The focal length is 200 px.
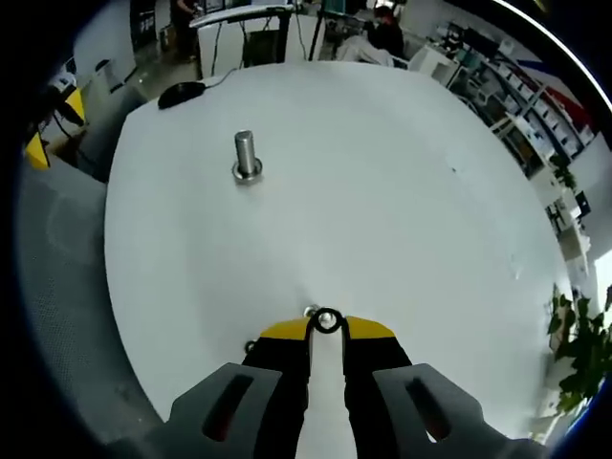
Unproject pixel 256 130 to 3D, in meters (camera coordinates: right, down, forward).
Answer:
(-0.093, -0.149, 0.270)

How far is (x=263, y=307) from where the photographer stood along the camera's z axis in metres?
0.175

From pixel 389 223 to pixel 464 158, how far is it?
1.030ft

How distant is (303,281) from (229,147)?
0.207 m

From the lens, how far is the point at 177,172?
0.718ft

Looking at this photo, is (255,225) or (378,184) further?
(378,184)

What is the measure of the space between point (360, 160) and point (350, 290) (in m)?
0.182

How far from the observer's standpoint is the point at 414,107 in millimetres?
407

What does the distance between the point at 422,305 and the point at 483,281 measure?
139 millimetres

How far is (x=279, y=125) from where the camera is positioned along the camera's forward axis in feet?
0.926

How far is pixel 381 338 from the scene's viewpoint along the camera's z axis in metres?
0.079

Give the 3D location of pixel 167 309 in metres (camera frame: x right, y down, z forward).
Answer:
(-0.154, 0.082, 0.153)

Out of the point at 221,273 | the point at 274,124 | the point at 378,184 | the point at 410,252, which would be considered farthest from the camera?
the point at 274,124

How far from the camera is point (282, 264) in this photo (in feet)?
0.644

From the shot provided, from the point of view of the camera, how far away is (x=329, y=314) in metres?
0.126

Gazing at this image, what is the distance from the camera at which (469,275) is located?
0.228 meters

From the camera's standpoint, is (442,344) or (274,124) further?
(274,124)

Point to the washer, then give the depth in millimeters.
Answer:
(327, 322), 128 millimeters

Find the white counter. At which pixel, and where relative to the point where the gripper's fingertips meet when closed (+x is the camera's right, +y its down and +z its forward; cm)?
(402, 191), offset (10.6, -10.8, 13.7)
